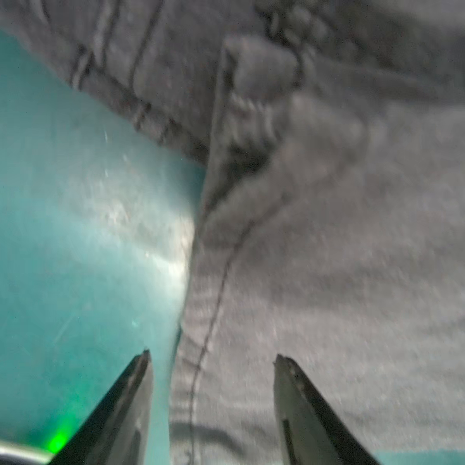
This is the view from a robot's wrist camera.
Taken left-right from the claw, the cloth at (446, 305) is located 10.1 centimeters right.
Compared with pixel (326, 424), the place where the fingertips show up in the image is higher.
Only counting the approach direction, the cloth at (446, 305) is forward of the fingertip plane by 2.5 centimeters.
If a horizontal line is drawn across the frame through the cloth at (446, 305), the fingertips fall below it.
